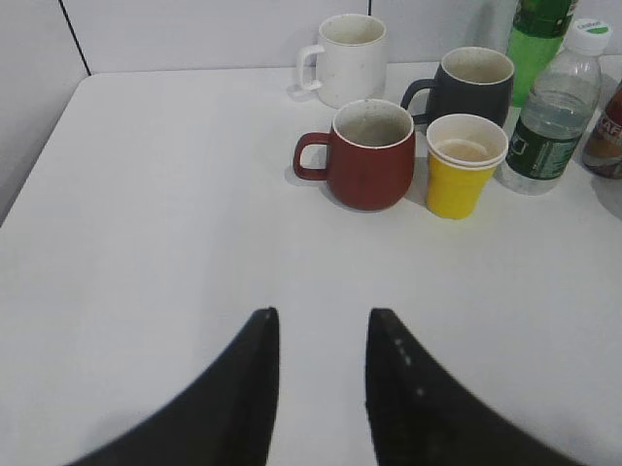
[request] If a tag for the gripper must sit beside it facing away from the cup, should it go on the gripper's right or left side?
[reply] Left.
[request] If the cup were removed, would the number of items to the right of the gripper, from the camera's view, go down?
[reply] Yes.
